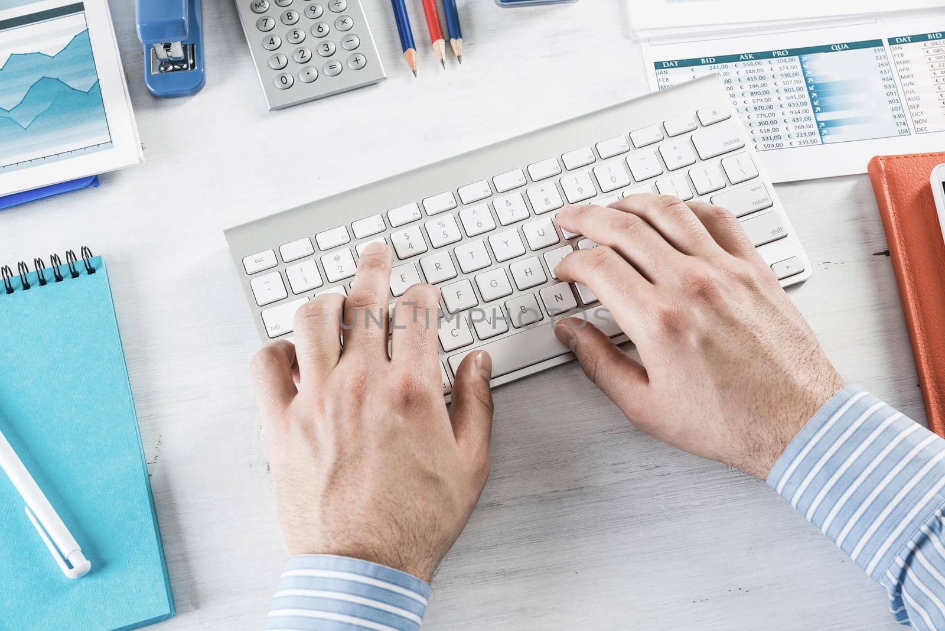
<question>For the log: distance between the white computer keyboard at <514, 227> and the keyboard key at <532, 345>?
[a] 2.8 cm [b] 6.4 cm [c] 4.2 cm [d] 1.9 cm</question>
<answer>[b]</answer>
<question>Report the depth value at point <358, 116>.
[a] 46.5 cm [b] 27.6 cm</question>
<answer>[a]</answer>
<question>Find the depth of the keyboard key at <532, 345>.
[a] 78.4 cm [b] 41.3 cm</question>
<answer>[b]</answer>
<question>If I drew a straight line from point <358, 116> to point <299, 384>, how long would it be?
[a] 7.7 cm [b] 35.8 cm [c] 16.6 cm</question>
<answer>[c]</answer>
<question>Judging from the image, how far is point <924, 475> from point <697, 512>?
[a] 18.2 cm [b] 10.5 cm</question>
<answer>[b]</answer>
